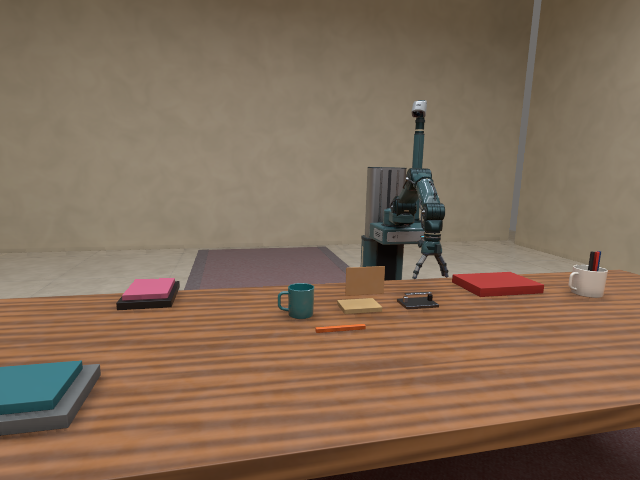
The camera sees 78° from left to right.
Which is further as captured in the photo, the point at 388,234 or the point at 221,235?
the point at 221,235

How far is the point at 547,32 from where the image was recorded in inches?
242.11

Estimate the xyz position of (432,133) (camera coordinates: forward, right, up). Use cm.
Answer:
(662.8, 189.9, 179.7)

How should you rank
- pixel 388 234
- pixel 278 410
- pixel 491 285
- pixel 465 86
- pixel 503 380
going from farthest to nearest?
pixel 465 86, pixel 388 234, pixel 491 285, pixel 503 380, pixel 278 410

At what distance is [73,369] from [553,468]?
189.9 centimetres

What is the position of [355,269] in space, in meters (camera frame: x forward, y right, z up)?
(1.338, 0.121, -0.101)

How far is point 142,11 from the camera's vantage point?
537.9 cm

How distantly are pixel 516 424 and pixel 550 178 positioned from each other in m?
6.384

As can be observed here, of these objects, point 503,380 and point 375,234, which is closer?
point 503,380

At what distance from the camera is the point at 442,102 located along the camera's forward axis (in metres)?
6.567

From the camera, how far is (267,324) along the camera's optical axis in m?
1.265

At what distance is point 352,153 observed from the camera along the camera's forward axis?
20.958ft

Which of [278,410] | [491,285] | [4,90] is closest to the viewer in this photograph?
[278,410]

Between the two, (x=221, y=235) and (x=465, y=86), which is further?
(x=465, y=86)

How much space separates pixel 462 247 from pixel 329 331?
5869 millimetres

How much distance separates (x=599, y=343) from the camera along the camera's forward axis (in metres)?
1.172

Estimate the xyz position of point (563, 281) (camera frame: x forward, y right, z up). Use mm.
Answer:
(1827, 1132, -193)

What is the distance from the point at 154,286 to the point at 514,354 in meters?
1.233

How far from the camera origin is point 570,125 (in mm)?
5773

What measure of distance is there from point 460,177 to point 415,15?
271.9cm

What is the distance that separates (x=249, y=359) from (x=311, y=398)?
24.0cm

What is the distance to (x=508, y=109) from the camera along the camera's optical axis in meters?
6.857

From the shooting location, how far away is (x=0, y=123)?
5255 millimetres
